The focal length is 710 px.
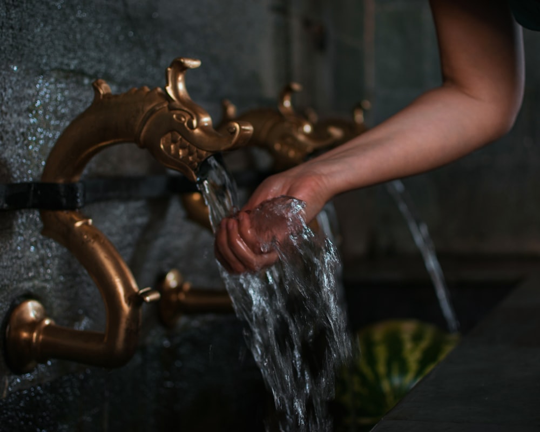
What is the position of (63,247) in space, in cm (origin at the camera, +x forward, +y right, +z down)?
(126, -37, 6)

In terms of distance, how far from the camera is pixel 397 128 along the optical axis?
43.2 inches

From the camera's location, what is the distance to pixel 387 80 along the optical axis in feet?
12.5

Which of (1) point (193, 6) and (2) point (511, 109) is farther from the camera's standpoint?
(1) point (193, 6)

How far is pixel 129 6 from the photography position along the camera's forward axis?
1469 millimetres

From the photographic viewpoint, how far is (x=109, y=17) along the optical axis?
4.60 ft

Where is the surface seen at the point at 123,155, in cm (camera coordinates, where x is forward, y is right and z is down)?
(146, -30, -13)

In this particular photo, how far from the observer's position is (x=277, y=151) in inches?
61.0

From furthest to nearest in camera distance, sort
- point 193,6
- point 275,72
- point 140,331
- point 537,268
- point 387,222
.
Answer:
1. point 387,222
2. point 537,268
3. point 275,72
4. point 193,6
5. point 140,331

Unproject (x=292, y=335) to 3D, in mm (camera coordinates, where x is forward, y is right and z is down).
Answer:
(1161, 37, 195)

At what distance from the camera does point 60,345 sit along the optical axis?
3.64ft

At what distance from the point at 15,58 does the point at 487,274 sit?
2439 millimetres

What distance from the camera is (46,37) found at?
3.99ft

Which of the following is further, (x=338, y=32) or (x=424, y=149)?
(x=338, y=32)

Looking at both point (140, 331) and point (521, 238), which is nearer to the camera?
point (140, 331)

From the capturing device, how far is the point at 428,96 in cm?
116

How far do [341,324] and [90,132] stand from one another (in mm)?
474

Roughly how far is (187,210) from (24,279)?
1.55ft

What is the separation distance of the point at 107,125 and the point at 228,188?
0.69 ft

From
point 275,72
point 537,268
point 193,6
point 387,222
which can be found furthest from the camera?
point 387,222

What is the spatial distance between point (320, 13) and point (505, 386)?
2.30 m

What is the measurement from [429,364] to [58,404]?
39.6 inches

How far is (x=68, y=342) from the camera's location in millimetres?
1101
